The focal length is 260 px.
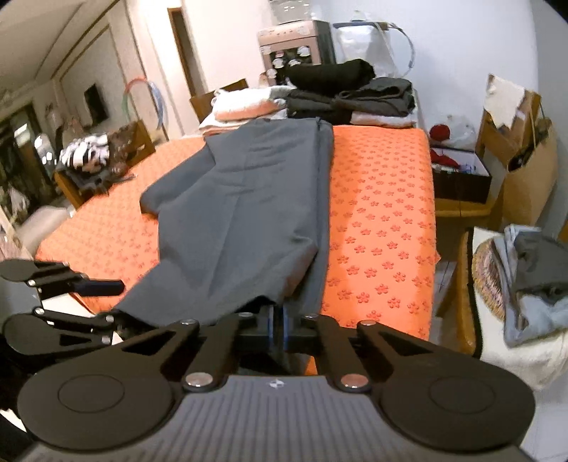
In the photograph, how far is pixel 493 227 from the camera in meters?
0.767

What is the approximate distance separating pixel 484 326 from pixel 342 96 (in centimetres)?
64.6

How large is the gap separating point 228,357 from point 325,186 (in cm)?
27.8

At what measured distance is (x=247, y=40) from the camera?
113.3cm

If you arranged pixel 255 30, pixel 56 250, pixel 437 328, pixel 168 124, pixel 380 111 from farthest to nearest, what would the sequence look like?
pixel 168 124, pixel 255 30, pixel 437 328, pixel 380 111, pixel 56 250

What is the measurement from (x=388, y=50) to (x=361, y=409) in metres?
1.112

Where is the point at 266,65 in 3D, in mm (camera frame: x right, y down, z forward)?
(-53, -785, 1006)

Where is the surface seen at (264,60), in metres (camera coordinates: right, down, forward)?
(-0.062, -0.803, 0.994)

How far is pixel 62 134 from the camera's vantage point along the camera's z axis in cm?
327.4

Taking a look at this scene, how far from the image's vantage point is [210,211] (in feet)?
1.043

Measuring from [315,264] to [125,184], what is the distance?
607 millimetres

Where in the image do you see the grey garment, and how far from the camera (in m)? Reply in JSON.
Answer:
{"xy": [248, 198], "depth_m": 0.322}

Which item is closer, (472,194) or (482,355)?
(482,355)

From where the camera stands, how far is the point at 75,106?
3.246 metres

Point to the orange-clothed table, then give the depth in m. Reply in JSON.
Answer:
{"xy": [383, 198], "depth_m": 0.323}

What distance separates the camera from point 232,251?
264 millimetres

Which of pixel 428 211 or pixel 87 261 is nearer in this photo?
pixel 428 211

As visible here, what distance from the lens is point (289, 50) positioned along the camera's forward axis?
0.915 m

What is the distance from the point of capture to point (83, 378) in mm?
45
